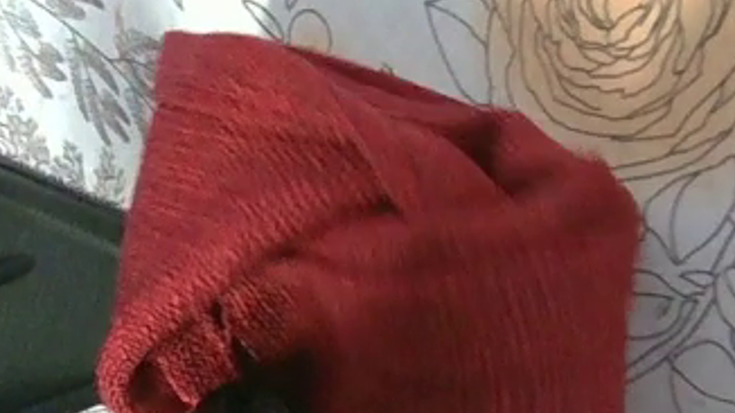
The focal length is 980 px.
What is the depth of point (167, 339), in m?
0.12
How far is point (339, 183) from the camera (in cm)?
9.9
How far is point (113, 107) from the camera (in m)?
0.19
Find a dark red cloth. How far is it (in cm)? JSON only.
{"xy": [379, 247], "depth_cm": 9.6}
